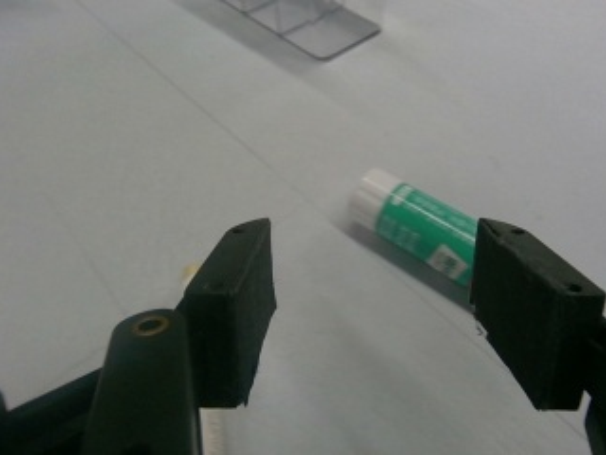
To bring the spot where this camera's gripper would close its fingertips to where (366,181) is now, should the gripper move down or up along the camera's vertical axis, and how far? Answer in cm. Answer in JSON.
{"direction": "up", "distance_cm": 2.8}

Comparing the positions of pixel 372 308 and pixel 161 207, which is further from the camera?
pixel 161 207

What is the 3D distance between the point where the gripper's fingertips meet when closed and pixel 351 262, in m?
0.07

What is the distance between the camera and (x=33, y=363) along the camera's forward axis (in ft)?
0.54

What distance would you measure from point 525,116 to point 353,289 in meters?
0.14

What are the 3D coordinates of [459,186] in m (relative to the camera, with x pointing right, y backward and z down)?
(0.077, -0.196, -0.020)

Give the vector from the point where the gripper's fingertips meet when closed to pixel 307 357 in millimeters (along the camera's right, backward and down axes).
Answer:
(-16, -44, 41)

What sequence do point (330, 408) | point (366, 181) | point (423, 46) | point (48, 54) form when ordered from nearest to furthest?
point (330, 408), point (366, 181), point (423, 46), point (48, 54)

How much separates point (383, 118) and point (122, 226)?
0.477ft

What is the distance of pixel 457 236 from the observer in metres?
0.15

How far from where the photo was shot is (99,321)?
0.564ft

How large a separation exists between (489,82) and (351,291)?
16.2 centimetres

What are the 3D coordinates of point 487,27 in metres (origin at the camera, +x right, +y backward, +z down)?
(0.127, -0.272, -0.138)

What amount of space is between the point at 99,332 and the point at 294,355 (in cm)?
7.9

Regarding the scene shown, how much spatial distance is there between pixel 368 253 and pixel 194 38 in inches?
8.07

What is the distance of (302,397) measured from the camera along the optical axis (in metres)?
0.15

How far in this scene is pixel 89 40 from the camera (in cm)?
29.4

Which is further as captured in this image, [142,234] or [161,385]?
[142,234]

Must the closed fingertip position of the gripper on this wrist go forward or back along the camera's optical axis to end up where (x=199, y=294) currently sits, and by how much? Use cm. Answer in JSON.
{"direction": "back", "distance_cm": 4.1}

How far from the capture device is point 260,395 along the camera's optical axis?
14.9 centimetres

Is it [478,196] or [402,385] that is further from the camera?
[478,196]

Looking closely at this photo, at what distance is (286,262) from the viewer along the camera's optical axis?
7.07 inches

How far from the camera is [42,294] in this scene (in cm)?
18.1

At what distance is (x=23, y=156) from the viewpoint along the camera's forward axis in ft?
0.76

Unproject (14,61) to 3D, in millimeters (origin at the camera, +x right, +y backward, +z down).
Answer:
(-189, -285, -109)

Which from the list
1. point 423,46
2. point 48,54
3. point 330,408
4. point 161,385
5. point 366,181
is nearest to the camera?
point 161,385
